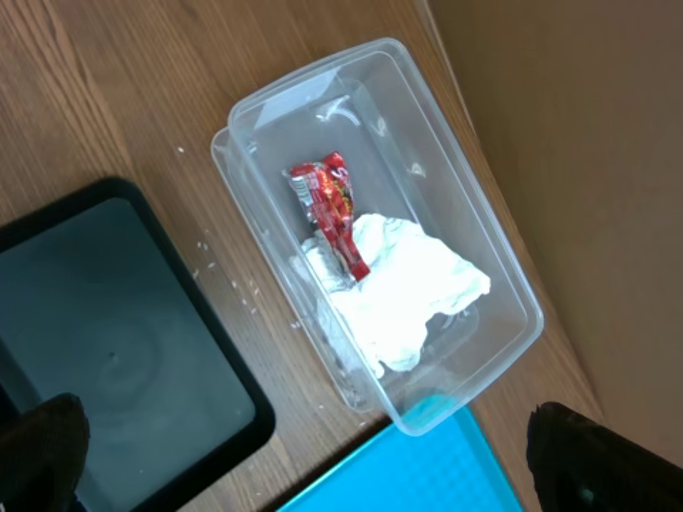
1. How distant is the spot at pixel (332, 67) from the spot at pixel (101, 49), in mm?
219
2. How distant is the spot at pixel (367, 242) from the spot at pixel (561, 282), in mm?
272
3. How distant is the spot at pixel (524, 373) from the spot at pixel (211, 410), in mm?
379
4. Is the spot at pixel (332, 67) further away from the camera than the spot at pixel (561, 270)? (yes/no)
No.
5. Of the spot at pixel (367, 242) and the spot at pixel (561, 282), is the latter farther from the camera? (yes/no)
Yes.
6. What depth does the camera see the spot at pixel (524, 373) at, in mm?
581
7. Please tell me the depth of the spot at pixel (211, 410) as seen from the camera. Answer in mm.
426
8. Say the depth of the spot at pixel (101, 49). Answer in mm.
417
